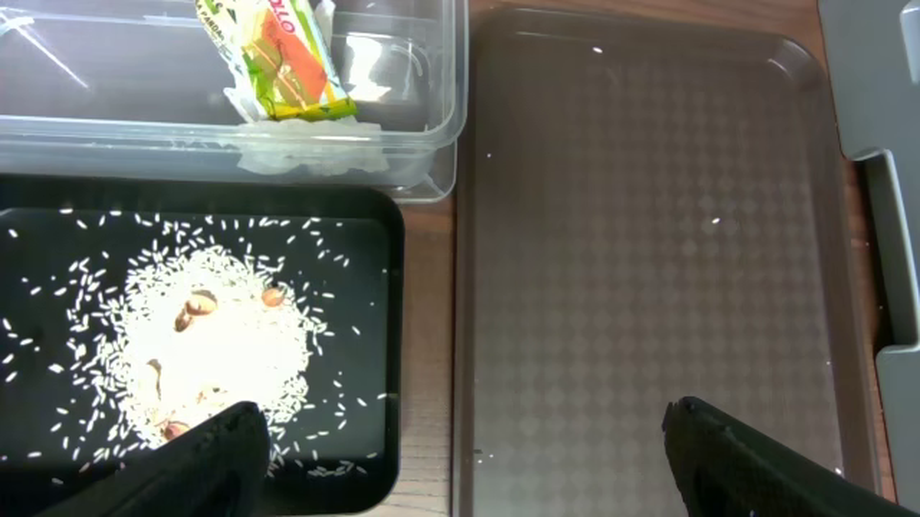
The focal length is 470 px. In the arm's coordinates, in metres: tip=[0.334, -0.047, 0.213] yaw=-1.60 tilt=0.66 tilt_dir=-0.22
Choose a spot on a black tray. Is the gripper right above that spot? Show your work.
Black tray: at (52, 241)
Spot straight below the gripper: (412, 371)
Offset right in the image ≈ -0.229 m
Offset up in the image ≈ 0.079 m
Image right, in the arm's axes = (cos(yaw), sin(yaw)) = (cos(-1.60), sin(-1.60)) = (-0.029, -1.000)
Image up, in the arm's axes = (-sin(yaw), cos(yaw)) = (1.000, -0.029)
Move = offset right × image right + offset up × image up = -0.229 × (-0.029, -1.000) + 0.079 × (1.000, -0.029) = (0.086, 0.227) m
Goal = tip + move = (0.334, -0.047) + (0.086, 0.227) = (0.420, 0.180) m
Length of the move = √(0.086² + 0.227²) = 0.243 m
Lined up (within 0.02 m)? 0.243 ≥ 0.02, so no
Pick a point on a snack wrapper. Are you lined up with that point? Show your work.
Snack wrapper: at (263, 30)
Spot straight below the gripper: (412, 371)
Offset right in the image ≈ -0.088 m
Offset up in the image ≈ 0.182 m
Image right, in the arm's axes = (cos(yaw), sin(yaw)) = (cos(-1.60), sin(-1.60)) = (-0.029, -1.000)
Image up, in the arm's axes = (-sin(yaw), cos(yaw)) = (1.000, -0.029)
Move = offset right × image right + offset up × image up = -0.088 × (-0.029, -1.000) + 0.182 × (1.000, -0.029) = (0.185, 0.083) m
Goal = tip + move = (0.334, -0.047) + (0.185, 0.083) = (0.519, 0.036) m
Length of the move = √(0.185² + 0.083²) = 0.203 m
Lined up (within 0.02 m)? 0.203 ≥ 0.02, so no
